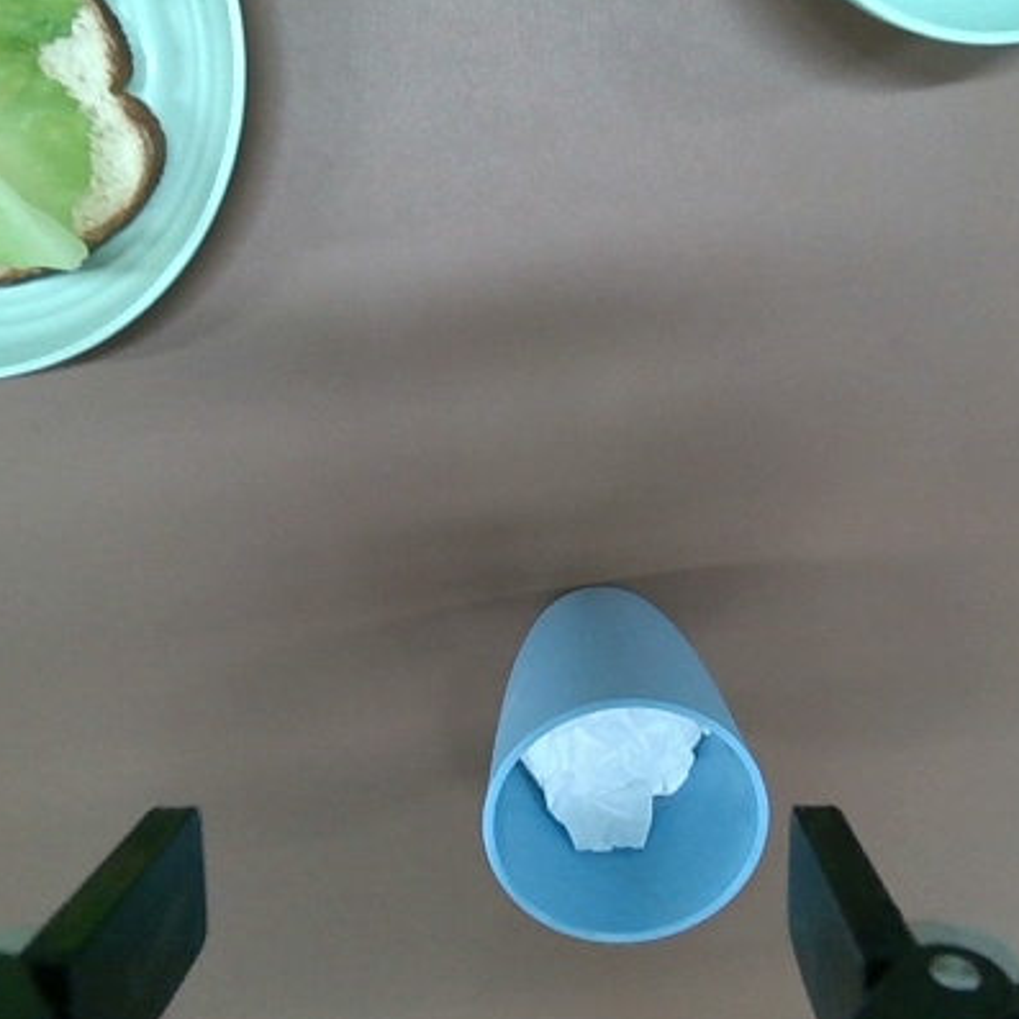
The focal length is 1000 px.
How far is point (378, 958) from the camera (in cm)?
40.5
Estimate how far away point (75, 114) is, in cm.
28.7
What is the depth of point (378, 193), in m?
0.32
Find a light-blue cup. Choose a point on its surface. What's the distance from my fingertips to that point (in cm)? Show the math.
Where the fingertips would meet: at (500, 828), depth ≈ 16.4 cm
Light-blue cup: at (601, 648), depth ≈ 30.1 cm
Forward = object depth − fingertip depth = 30.1 − 16.4 = 13.7 cm
Right of the fingertips ≈ 2.2 cm
Down from the fingertips ≈ -0.3 cm
Distance = √(forward² + right² + down²) = √(13.7² + 2.2² + (-0.3)²) = 13.9 cm
